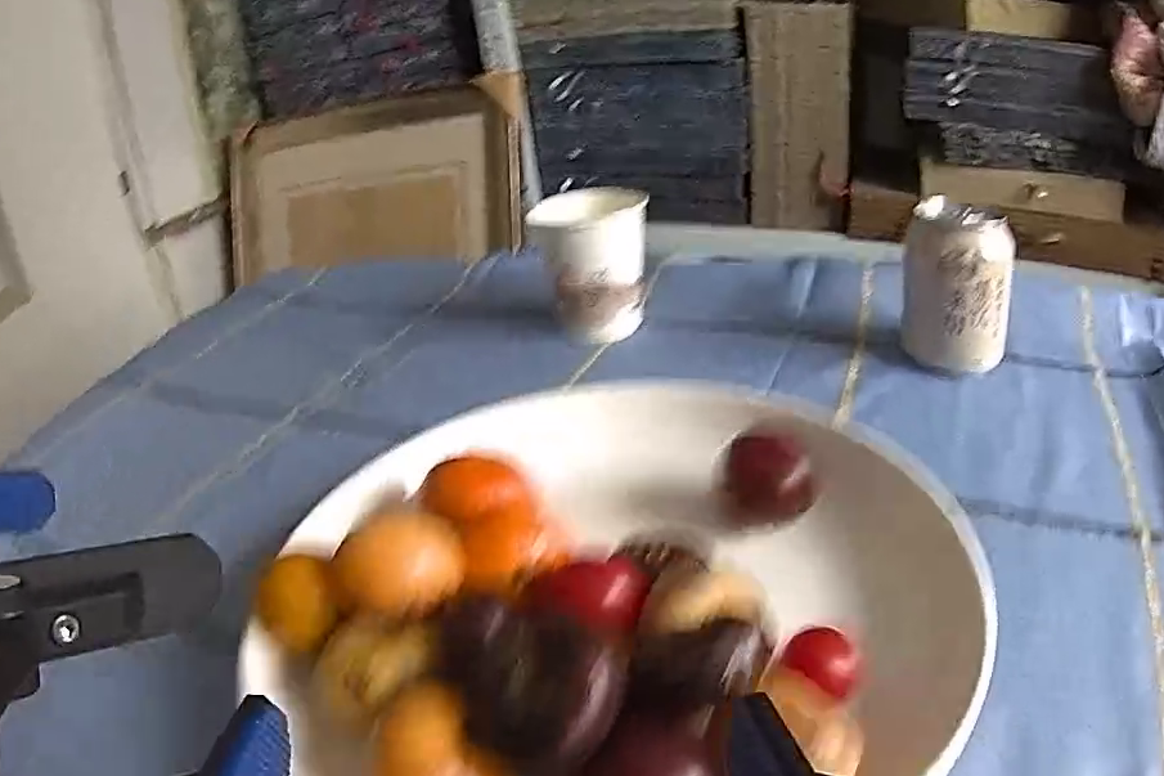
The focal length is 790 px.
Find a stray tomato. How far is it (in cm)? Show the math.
Pixel: (602, 593)
Edge pixels: (546, 574), (644, 604)
Apparent size = √((644 − 546)² + (604 − 574)²) = 102 px
Real size ≈ 3.2 cm
Depth = focal length × real size / apparent size = 790 × 3.2 / 102 = 24.8 cm
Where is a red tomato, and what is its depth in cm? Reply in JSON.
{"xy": [823, 658], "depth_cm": 21.4}
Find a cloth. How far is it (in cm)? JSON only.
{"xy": [1151, 663], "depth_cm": 21.6}
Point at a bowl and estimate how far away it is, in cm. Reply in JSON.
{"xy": [888, 559], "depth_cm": 26.6}
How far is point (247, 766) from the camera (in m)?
0.101
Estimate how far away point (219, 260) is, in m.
1.582
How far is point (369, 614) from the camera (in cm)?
24.2
